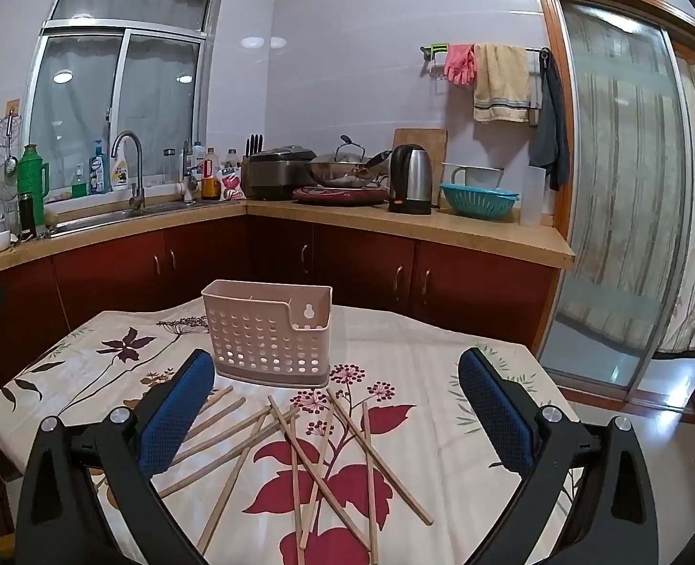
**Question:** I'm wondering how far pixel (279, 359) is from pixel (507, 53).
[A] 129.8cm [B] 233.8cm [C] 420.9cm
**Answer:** [A] 129.8cm

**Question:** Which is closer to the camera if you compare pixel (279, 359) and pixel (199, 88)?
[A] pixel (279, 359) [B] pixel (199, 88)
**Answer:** [A] pixel (279, 359)

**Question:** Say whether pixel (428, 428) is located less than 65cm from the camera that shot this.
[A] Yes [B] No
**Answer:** [A] Yes

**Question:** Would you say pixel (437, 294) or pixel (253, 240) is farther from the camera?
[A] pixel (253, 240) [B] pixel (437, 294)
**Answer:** [A] pixel (253, 240)

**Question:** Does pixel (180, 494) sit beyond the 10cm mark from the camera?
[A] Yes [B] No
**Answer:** [A] Yes

